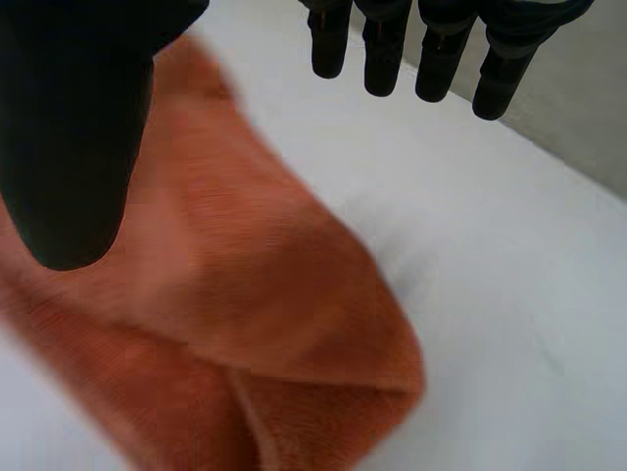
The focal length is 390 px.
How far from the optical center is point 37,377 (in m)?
0.183

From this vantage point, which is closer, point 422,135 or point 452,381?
point 452,381

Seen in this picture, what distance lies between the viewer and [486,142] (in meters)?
0.508

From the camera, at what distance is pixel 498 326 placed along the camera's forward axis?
0.942 ft

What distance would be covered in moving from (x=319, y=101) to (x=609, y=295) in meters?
0.347

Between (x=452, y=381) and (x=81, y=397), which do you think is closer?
(x=81, y=397)

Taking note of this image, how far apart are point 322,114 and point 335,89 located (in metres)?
0.063

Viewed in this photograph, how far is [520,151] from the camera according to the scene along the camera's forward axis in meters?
0.528

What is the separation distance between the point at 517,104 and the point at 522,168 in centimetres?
13.0

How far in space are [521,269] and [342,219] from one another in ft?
0.564

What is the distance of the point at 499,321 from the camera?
29.1 cm

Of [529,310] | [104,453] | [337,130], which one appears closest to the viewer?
[104,453]

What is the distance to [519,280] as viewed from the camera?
0.332 metres

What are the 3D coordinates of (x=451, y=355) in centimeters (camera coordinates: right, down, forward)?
(9.4, 8.2, 25.6)

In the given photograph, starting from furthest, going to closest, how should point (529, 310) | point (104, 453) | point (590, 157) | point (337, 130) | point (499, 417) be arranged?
point (590, 157) → point (337, 130) → point (529, 310) → point (499, 417) → point (104, 453)

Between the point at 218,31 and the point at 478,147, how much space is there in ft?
1.172

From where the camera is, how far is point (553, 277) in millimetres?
351

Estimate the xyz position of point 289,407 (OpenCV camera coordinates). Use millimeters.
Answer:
(-10, 89, 195)

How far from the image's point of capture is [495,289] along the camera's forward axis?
31.4cm

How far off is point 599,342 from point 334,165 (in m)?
0.265

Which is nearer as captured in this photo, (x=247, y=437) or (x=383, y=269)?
(x=247, y=437)

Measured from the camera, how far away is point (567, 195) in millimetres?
482

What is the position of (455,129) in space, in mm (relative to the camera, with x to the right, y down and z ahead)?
(189, -135, 502)
